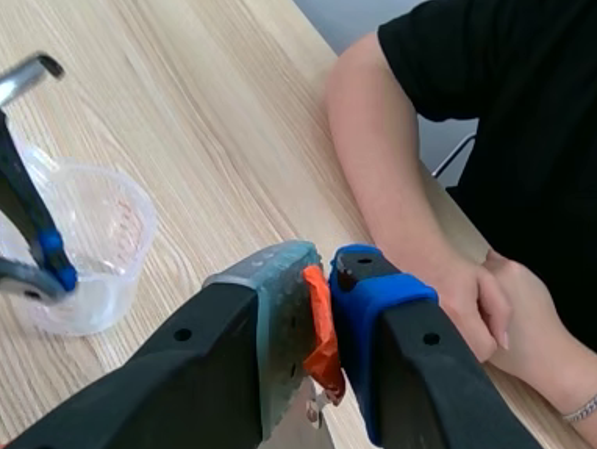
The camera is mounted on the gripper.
gripper aperture needed for the forearm at <369, 111>?
8 cm

How far would I have to move to get from the forearm at <369, 111> to the cup at <102, 210> in a straight line?
28 cm

I need to know which of the forearm at <369, 111> and the cup at <102, 210> is farther from the camera.
the forearm

